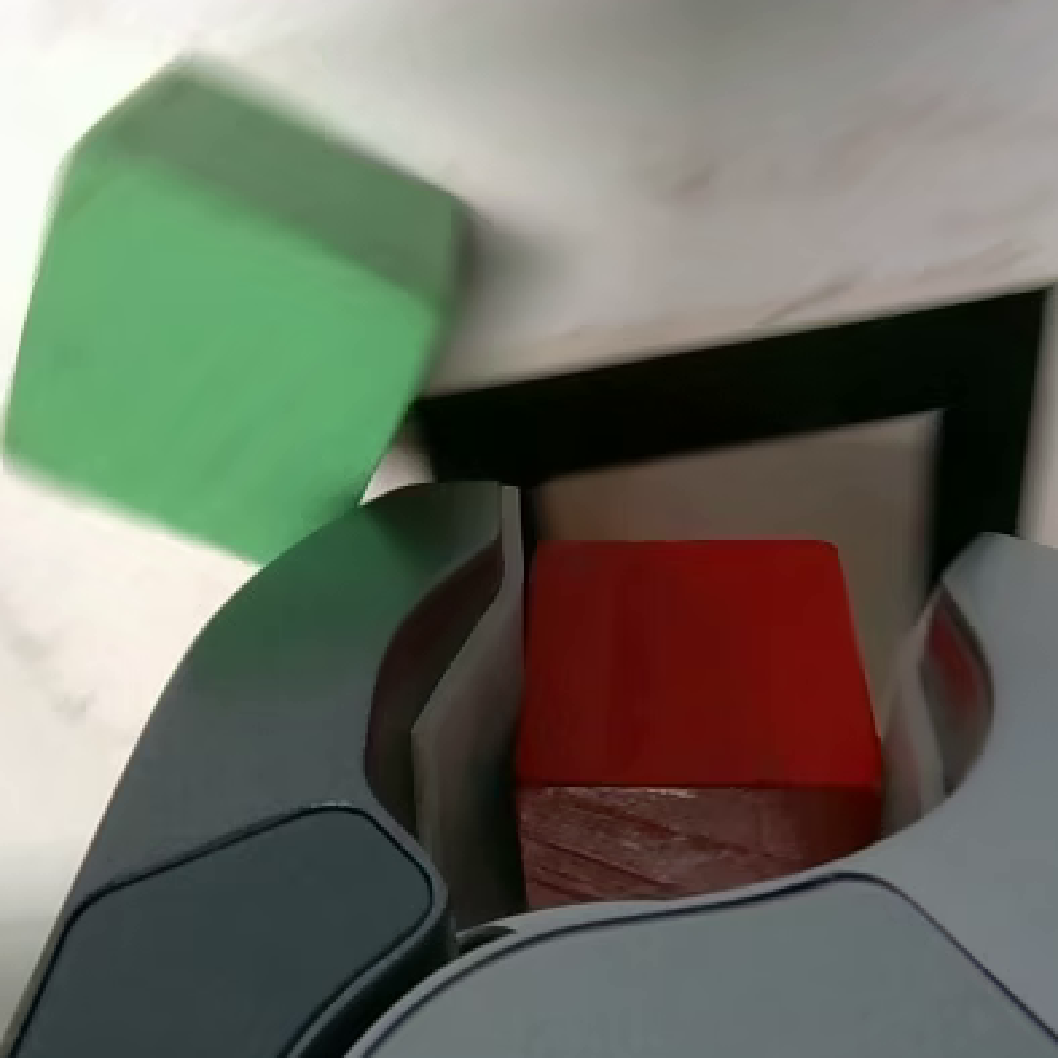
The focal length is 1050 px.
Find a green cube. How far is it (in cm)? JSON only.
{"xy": [229, 315], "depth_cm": 10.8}
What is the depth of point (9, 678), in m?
0.185
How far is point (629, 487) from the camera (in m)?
0.162
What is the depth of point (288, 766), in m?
0.080
